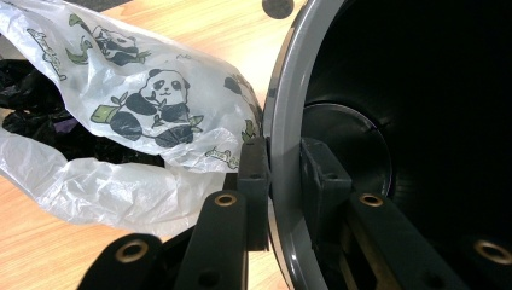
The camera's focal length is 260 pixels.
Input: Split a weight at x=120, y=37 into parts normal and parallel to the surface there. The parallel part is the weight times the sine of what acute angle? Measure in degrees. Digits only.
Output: 49
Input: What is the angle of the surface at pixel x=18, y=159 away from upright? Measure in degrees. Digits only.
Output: 20
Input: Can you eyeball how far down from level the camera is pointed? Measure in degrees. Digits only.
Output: 83
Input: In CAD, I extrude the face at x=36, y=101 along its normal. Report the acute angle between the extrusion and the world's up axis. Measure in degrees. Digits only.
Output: 76
